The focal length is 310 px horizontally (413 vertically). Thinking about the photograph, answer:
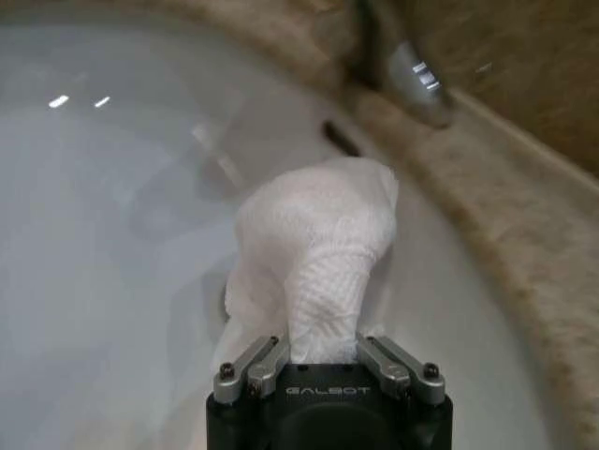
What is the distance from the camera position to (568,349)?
14.5 centimetres

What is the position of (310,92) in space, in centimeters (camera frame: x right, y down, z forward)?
(0.6, -9.4, 27.9)

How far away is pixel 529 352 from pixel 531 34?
0.20 meters

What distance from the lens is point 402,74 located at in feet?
0.79

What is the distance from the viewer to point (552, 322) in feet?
0.50

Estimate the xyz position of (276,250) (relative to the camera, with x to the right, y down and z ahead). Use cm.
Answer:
(-1.6, 1.0, 18.1)

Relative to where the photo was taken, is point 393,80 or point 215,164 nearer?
point 393,80

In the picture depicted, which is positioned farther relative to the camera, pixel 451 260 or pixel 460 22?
pixel 460 22

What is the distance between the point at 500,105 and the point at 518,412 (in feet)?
0.68

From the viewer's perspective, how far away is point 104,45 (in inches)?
10.92

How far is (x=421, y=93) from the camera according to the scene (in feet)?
0.78

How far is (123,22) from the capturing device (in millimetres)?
289

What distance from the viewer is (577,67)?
0.758 feet

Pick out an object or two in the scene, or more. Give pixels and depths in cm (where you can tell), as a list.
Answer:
- basin (103,216)
- towel (313,247): 16.6 cm
- chrome tap (411,76): 23.8 cm

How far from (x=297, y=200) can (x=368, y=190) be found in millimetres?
46

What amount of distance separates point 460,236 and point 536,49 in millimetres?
152

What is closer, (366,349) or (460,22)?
(366,349)

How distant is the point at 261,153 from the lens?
298 millimetres
